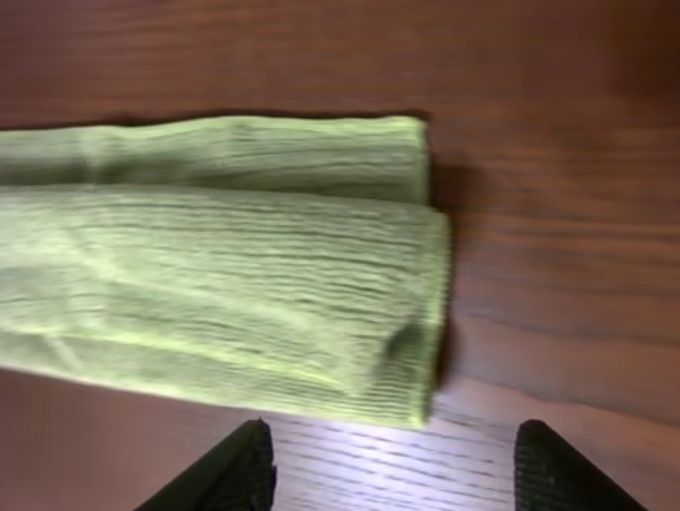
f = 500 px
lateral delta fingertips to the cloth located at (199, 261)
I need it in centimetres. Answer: 7.3 centimetres to the left
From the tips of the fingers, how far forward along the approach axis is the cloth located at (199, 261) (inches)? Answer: 4.1 inches
